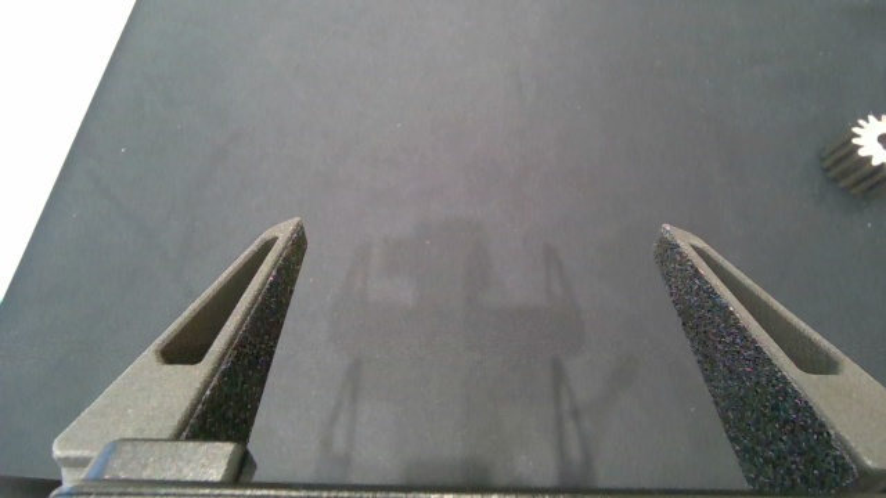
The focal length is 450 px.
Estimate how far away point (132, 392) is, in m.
0.07
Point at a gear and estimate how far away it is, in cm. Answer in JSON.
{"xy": [853, 158], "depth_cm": 26.7}
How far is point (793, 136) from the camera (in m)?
0.30
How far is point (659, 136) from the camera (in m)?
0.30
